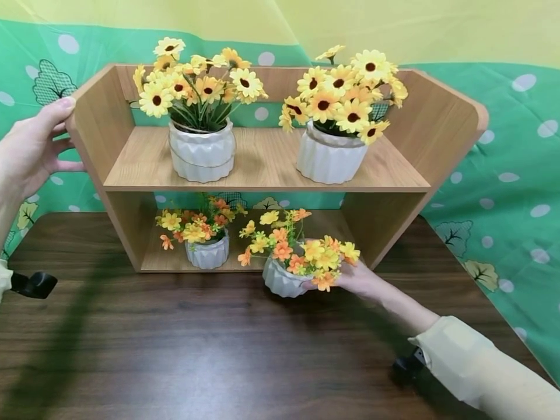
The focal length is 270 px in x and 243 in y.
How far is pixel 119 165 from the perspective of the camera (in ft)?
1.284

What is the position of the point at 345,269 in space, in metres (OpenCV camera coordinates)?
(0.101, 0.106, 0.457)

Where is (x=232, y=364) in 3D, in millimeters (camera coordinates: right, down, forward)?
(-77, 279, 436)

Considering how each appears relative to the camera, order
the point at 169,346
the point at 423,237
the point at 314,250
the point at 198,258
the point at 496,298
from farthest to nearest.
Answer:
the point at 423,237
the point at 496,298
the point at 198,258
the point at 169,346
the point at 314,250

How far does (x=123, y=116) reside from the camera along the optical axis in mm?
433

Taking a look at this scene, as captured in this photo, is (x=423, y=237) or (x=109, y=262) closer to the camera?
(x=109, y=262)

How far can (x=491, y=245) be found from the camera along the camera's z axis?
61.0 cm

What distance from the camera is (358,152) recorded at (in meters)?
0.382

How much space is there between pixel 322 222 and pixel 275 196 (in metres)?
0.149

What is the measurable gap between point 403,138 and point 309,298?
361 millimetres

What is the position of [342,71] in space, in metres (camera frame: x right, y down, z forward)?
(0.066, -0.168, 0.313)

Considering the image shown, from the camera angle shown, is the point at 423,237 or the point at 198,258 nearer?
the point at 198,258

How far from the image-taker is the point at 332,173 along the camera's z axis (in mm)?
396

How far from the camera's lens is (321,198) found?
0.731 meters

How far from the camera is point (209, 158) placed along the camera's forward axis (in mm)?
353

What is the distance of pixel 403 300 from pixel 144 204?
0.517 meters

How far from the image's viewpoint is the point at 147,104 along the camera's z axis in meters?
0.277

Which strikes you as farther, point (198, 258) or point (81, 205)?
point (81, 205)

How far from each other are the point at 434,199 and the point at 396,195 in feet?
0.853

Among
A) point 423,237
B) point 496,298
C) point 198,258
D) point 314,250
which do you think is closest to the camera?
point 314,250

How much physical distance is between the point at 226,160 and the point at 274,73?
0.198 m

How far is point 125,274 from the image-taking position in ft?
1.722

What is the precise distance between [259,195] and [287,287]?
295 mm
